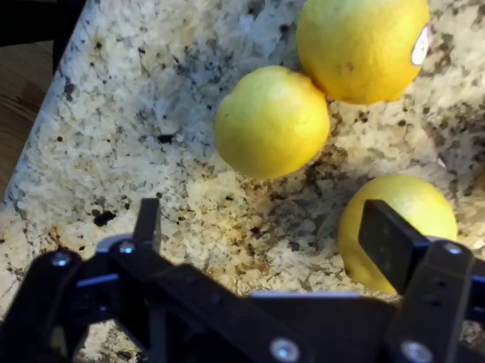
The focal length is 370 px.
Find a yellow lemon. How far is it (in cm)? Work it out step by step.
Pixel: (273, 121)
Edges: (230, 165), (312, 83)
Apparent span = √((312 − 230)² + (165 − 83)²) = 116 px
True span ≈ 6.1 cm
Depth = focal length × true span ÷ apparent span = 370 × 6.1 ÷ 116 = 19.5 cm
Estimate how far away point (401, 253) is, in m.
0.13
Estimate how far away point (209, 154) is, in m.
0.26
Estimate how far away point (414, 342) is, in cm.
7.2
